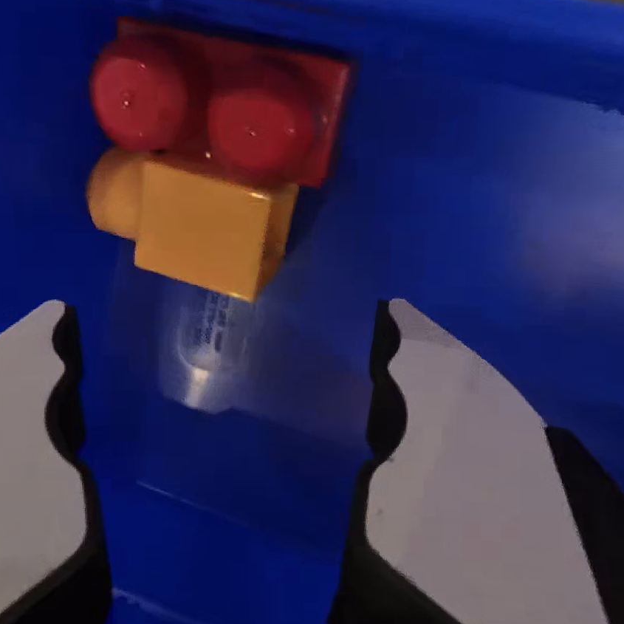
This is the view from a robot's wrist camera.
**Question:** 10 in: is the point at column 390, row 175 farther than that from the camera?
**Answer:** no

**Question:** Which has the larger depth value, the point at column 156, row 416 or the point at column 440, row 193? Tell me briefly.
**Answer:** I think the point at column 156, row 416.

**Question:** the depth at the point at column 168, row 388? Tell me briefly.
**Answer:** About 8.9 in.

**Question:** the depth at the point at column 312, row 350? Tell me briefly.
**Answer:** It's about 8.2 in away.

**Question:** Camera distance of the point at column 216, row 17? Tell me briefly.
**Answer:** 4.6 in or so.

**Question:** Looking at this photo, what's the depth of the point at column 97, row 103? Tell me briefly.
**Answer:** I'd estimate 5.6 in.

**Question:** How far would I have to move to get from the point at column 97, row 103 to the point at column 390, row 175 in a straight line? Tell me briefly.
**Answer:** It's about 3.3 in.

